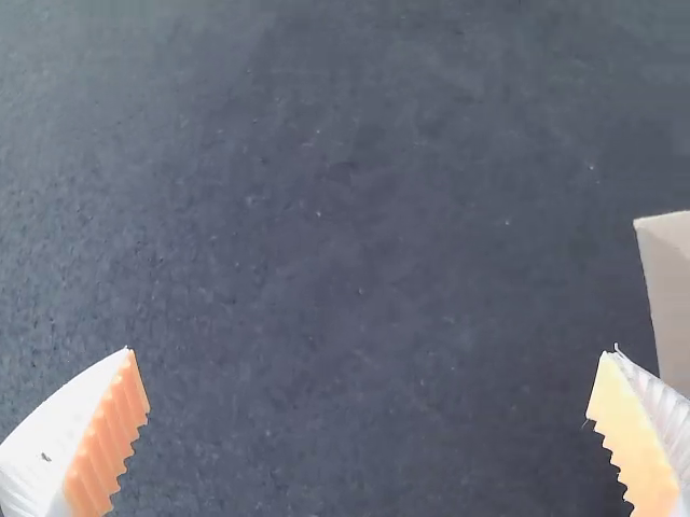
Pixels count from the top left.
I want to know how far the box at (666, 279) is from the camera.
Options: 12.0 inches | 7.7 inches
7.7 inches
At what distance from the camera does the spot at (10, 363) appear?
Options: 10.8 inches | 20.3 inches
10.8 inches
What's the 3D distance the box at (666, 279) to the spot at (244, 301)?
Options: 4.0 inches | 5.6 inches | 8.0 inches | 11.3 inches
8.0 inches
